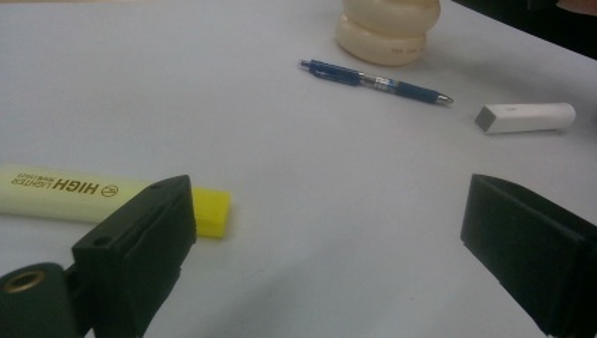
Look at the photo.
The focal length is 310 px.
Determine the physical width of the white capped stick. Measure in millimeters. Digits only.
24
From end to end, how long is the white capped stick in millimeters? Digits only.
93
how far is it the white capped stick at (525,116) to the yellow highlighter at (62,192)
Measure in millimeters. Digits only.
330
